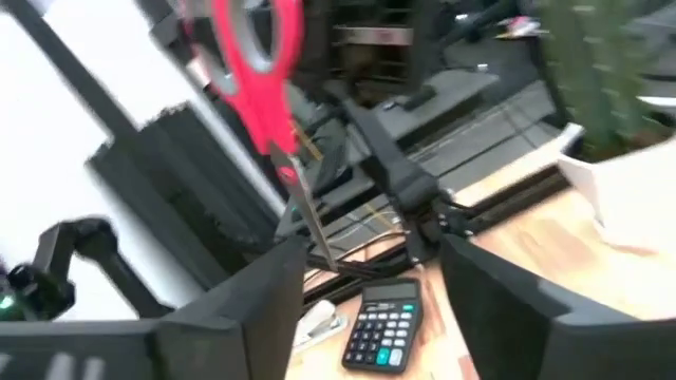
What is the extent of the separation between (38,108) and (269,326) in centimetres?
369.6

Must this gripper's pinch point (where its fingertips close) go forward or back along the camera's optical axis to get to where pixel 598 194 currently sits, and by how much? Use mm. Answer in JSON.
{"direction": "forward", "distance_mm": 289}

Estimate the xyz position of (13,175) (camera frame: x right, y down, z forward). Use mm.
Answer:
(-2495, -103, 2539)

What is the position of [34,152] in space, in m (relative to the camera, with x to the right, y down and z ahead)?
(-2.443, -0.291, 2.653)

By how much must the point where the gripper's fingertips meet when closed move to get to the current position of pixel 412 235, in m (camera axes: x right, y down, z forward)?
(0.120, 0.071, 0.552)

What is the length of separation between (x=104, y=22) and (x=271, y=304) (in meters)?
4.021

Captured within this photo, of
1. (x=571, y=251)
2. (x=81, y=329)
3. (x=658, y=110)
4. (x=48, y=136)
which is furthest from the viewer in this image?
(x=48, y=136)

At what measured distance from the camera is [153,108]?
3.145 meters

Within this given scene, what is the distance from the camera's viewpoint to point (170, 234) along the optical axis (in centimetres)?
275.7

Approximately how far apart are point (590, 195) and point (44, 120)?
11.946 ft

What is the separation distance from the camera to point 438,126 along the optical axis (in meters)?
0.921

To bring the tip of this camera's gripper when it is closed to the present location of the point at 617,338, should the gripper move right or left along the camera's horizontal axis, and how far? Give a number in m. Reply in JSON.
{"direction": "right", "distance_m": 0.027}

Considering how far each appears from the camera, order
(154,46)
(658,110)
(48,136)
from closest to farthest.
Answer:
(658,110)
(48,136)
(154,46)

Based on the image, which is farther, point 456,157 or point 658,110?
point 456,157

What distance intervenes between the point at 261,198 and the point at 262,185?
200mm

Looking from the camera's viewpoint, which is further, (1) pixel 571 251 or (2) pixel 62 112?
(2) pixel 62 112

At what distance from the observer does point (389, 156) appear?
60.7 cm

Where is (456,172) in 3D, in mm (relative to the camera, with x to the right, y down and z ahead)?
(914, -139, 2790)

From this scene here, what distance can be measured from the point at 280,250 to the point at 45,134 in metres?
3.593

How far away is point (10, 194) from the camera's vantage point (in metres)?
2.504

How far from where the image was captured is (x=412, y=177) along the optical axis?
0.598m

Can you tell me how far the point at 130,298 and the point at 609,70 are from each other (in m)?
0.835

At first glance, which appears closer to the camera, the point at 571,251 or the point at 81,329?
the point at 81,329

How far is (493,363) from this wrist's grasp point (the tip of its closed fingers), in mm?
45

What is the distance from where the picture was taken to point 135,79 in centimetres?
311.9

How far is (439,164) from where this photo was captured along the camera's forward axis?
123.00 inches

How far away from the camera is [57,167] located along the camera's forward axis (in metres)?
2.718
